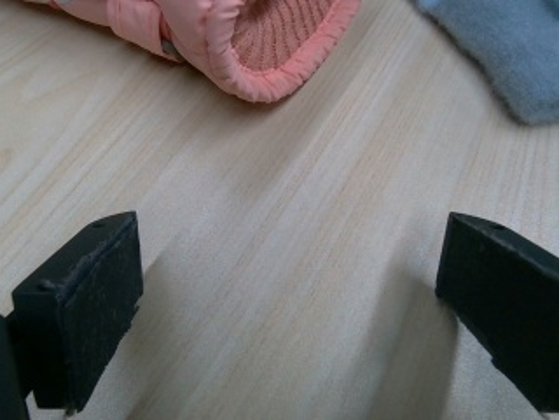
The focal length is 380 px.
Judging by eye, the point at (196,331) is 10 cm from the camera.
The camera is separated from the point at (252,244) by 11 cm.
The distance separating the point at (196,331) and the point at (385,301) is roughly 5 cm.
Looking through the camera, the point at (392,265) is about 11 cm away.
The point at (372,356) appears at a camera distance of 10 cm.
